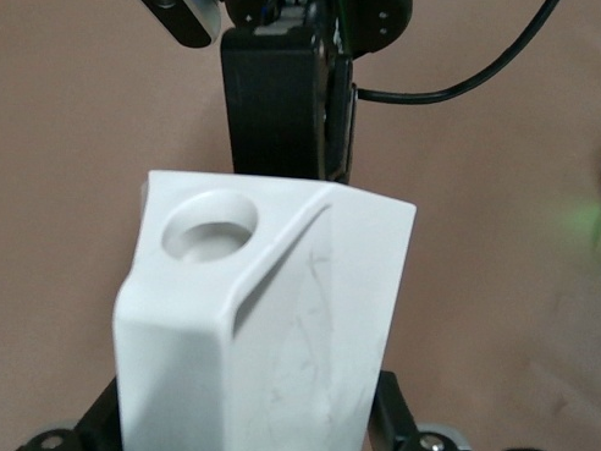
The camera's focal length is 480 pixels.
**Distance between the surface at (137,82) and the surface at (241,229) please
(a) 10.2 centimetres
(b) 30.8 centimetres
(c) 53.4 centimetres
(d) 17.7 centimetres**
c

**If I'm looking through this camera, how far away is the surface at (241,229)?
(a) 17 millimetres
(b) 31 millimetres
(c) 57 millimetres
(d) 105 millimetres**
d

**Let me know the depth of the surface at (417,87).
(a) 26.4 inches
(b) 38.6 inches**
a

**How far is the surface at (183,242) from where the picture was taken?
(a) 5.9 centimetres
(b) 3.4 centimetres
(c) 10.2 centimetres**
c

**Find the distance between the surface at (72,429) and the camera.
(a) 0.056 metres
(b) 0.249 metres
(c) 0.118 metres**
c

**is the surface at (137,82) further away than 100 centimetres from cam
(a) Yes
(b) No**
b

